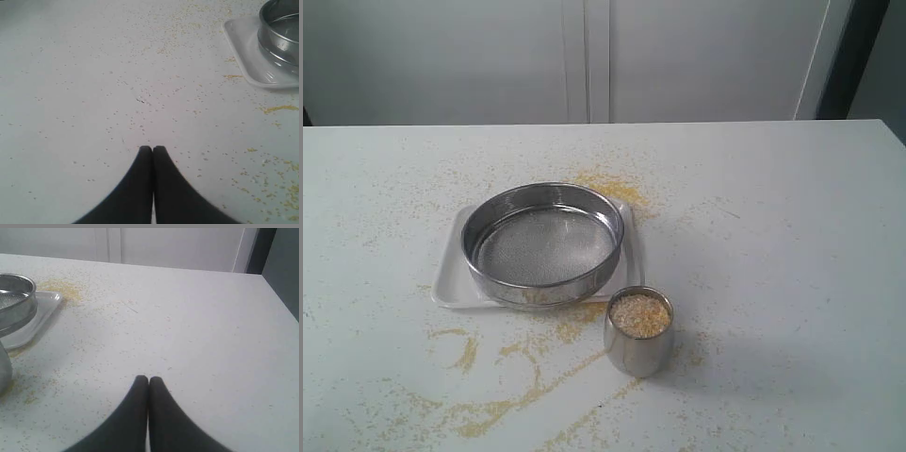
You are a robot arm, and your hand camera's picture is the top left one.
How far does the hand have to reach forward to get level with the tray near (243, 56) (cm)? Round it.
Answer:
27
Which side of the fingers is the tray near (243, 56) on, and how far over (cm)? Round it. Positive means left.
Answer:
-15
